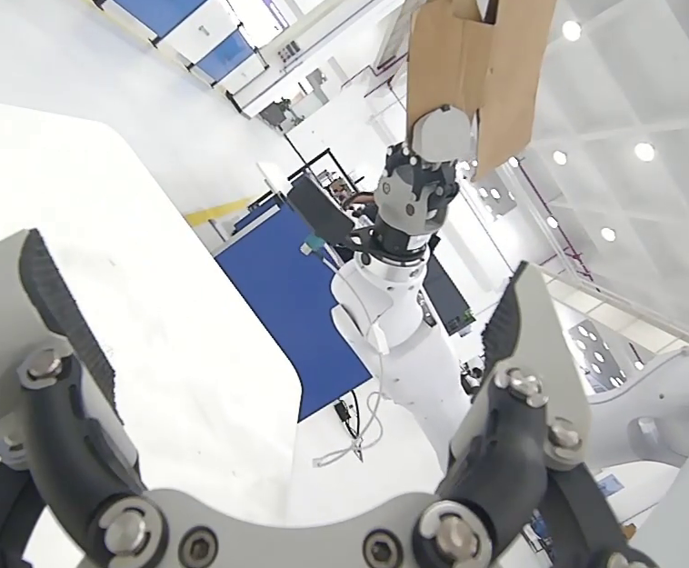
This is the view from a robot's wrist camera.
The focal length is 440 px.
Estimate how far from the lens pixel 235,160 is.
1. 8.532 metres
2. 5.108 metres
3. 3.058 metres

2

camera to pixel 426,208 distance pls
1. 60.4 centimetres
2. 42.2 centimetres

2

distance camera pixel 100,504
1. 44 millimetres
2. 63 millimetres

2

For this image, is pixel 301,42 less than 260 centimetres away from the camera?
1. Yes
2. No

2

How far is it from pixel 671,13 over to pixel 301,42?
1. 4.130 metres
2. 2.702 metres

1

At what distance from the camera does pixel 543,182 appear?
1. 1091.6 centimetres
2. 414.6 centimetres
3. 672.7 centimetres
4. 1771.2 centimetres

3

